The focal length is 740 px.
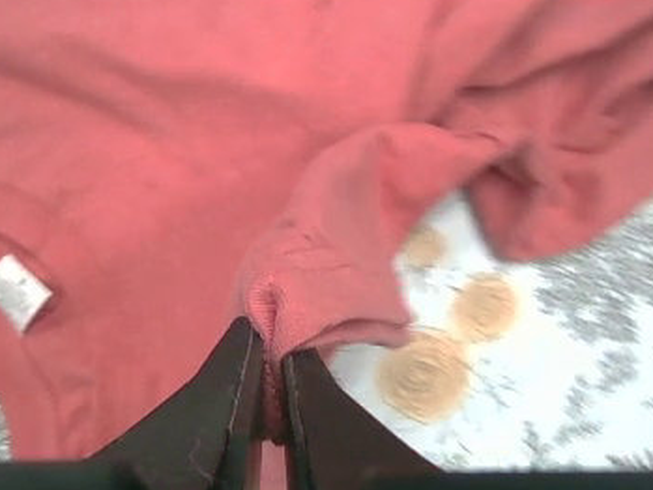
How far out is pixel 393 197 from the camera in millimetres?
279

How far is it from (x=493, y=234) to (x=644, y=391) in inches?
3.86

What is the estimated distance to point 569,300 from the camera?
0.336 meters

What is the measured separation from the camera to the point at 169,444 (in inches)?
3.25

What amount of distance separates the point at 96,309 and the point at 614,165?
0.774 ft

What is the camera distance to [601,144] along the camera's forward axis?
336 millimetres

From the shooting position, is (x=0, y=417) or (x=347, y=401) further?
(x=0, y=417)

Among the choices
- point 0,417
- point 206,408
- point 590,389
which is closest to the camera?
point 206,408

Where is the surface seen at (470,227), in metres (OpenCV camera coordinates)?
(0.064, -0.008, 0.333)

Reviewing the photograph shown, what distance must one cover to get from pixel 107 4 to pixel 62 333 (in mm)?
148

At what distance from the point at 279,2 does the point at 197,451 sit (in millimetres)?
280

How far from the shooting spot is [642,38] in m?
0.339

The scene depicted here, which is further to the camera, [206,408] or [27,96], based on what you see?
[27,96]

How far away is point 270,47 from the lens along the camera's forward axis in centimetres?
32.8

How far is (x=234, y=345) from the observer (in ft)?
0.409

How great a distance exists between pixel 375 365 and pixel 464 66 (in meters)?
0.137

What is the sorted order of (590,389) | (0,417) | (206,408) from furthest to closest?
(590,389), (0,417), (206,408)

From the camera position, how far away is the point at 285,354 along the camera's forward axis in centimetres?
12.2

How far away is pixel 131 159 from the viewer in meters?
0.322

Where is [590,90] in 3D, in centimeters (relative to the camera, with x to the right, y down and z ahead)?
(11.8, -6.9, 33.8)

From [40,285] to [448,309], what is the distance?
0.177 meters

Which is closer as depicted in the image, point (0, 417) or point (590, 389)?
point (0, 417)

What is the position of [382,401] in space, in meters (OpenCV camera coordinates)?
(0.025, 0.069, 0.328)
